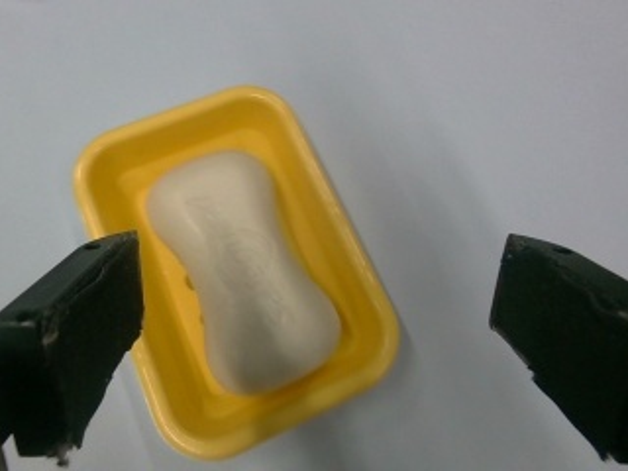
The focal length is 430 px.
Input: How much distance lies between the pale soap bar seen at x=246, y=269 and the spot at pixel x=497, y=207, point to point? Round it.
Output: 14 centimetres
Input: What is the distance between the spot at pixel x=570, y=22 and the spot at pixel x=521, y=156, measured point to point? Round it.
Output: 9 centimetres
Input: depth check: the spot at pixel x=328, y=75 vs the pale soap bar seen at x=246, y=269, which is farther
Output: The spot at pixel x=328, y=75
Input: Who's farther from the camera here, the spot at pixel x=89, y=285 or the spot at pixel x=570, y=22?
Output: The spot at pixel x=570, y=22
